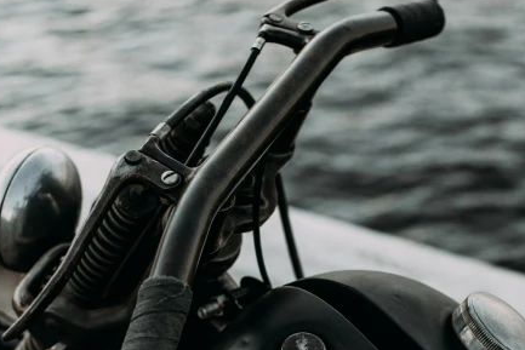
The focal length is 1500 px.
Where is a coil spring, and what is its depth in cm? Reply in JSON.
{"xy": [104, 253], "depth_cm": 142.1}
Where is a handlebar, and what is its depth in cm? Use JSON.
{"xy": [229, 173], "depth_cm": 130.2}
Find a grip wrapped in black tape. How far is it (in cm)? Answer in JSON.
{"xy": [152, 339], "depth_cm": 123.2}
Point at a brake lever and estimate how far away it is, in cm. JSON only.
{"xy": [287, 9], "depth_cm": 153.6}
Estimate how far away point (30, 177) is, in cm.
153.1
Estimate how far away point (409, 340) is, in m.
1.393
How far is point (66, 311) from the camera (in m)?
1.461
